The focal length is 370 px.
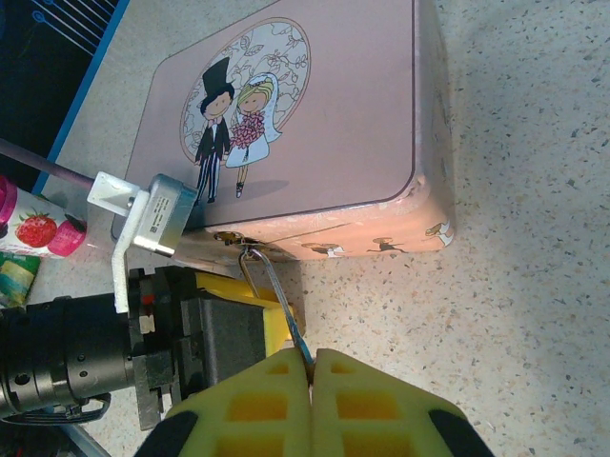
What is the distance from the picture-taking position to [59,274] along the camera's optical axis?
0.488 m

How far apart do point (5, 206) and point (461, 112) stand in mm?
457

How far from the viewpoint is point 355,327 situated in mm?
251

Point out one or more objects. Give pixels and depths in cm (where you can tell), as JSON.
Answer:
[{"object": "strawberry-labelled container", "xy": [33, 228], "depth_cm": 42.7}, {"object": "key", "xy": [285, 305]}]

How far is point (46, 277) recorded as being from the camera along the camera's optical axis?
0.504 metres

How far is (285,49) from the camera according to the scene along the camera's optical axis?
24.3 centimetres

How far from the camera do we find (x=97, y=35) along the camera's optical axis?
71.3cm

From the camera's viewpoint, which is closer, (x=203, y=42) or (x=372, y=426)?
(x=372, y=426)

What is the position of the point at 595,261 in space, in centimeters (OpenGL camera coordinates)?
(15.1, -1.5, -19.3)

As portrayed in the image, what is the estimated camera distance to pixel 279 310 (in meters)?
0.227

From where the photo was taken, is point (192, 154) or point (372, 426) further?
point (192, 154)

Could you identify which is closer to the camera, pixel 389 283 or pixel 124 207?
pixel 124 207

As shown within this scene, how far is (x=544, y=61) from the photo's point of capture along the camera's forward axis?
0.788 ft

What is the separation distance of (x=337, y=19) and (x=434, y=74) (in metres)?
0.067

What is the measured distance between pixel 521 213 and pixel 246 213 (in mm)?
162

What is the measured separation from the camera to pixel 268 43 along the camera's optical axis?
0.255 meters

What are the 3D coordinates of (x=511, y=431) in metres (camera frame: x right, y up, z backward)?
(0.105, -0.102, -0.188)

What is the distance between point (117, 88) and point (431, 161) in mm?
570
